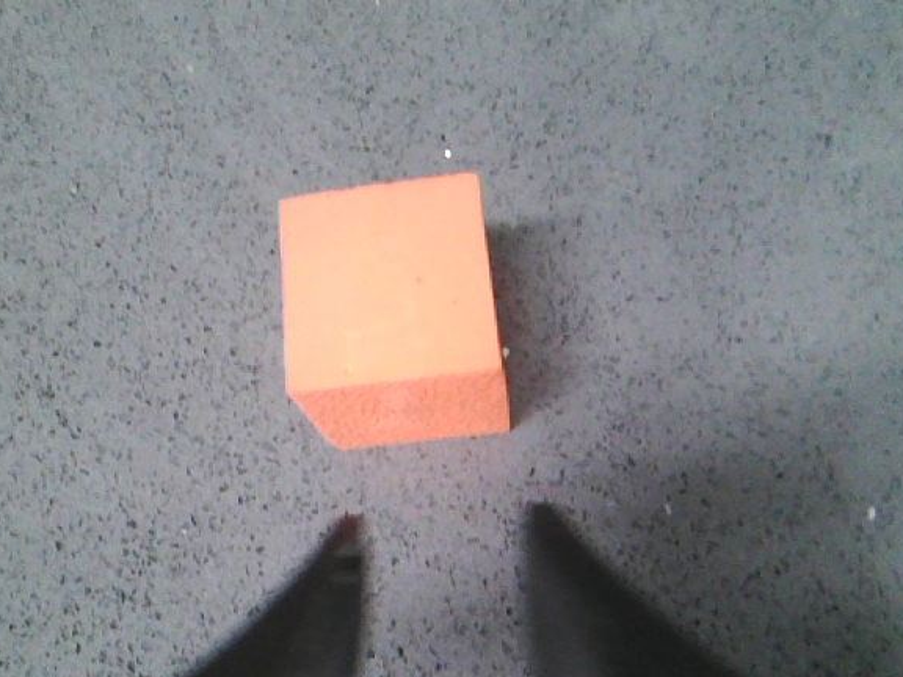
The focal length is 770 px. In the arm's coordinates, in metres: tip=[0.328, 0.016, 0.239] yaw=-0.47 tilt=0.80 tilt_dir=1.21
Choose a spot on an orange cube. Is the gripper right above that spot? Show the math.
Orange cube: at (389, 306)
Where the gripper would land: (508, 643)
Error right in the image ~ -0.025 m
Error up in the image ~ 0.083 m
Image right, in the arm's axes = (cos(yaw), sin(yaw)) = (cos(-0.47), sin(-0.47)) = (0.892, -0.453)
Image up, in the arm's axes = (-sin(yaw), cos(yaw)) = (0.453, 0.892)
Move = error right * image right + error up * image up = -0.025 * (0.892, -0.453) + 0.083 * (0.453, 0.892) = (0.015, 0.085) m
New position = tip + move = (0.328, 0.016) + (0.015, 0.085) = (0.343, 0.101) m
Distance to move = sqrt(0.015**2 + 0.085**2) = 0.086 m
Lined up (within 0.02 m)? 0.086 >= 0.02, so no
